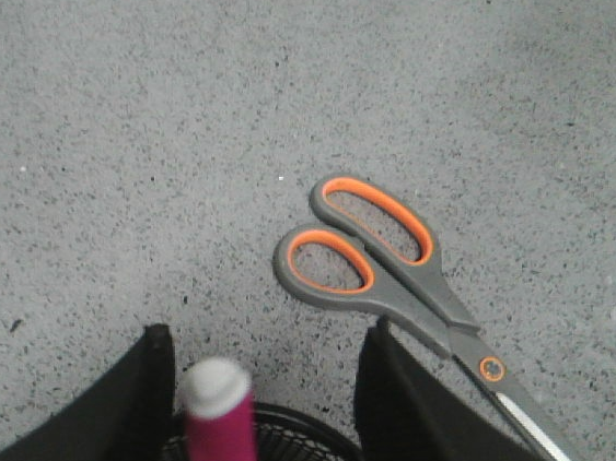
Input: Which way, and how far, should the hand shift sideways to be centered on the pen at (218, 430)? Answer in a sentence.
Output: The lateral shift required before the jaws line up with the pen at (218, 430) is 1.1 cm left.
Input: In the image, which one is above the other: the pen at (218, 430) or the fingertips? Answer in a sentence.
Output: The fingertips appear above the pen at (218, 430) in the image.
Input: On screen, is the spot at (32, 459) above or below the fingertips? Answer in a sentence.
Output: The spot at (32, 459) appears below the fingertips in the photo.
